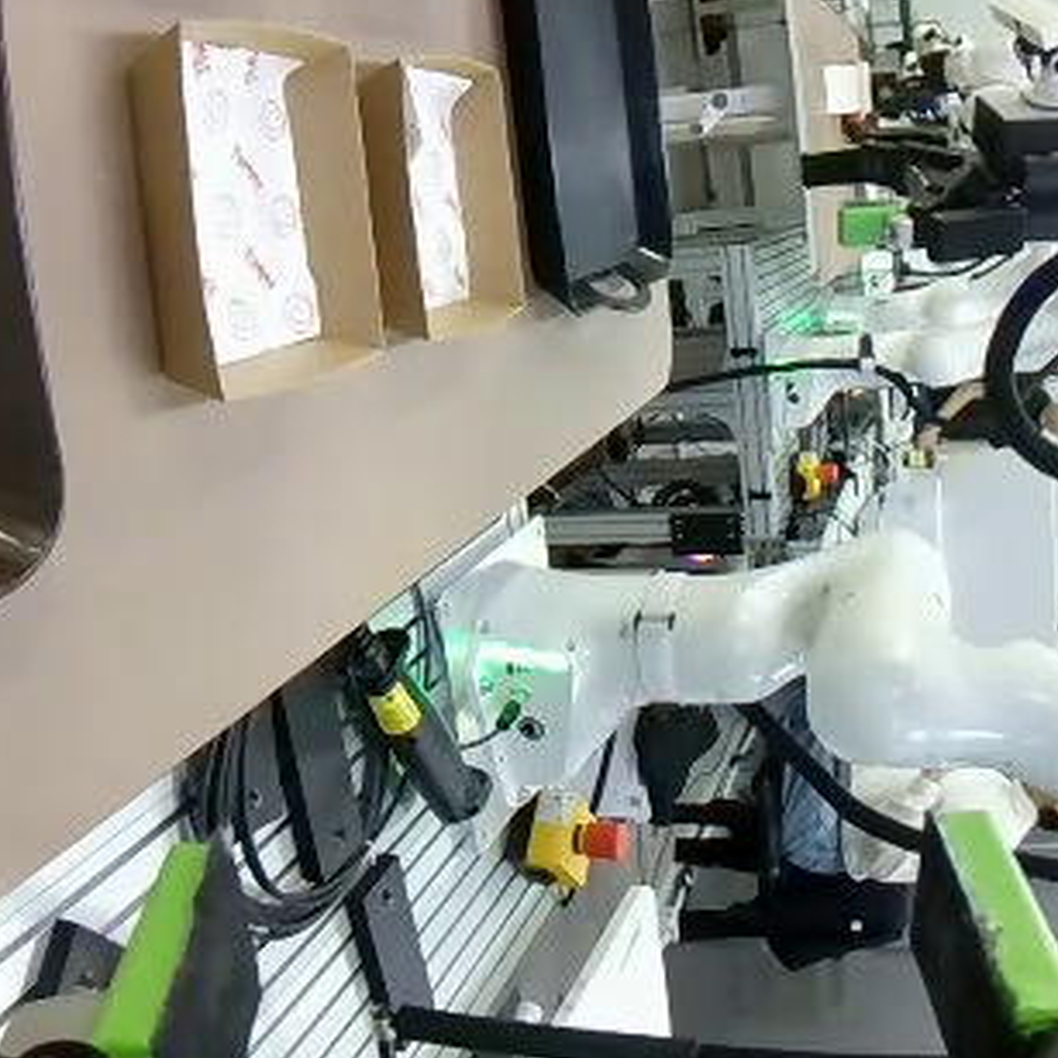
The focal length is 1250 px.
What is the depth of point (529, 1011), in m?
1.090
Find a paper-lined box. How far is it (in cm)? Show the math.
Position in the image: (456, 211)
Endpoints: (427, 60), (460, 334)
Span in the image = √((460 - 427)² + (334 - 60)²) = 276 px
Real span ≈ 15.7 cm
Depth = focal length · real span / span in the image = 1250 · 15.7 / 276 = 71.1 cm
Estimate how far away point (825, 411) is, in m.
2.875
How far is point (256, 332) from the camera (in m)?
0.519
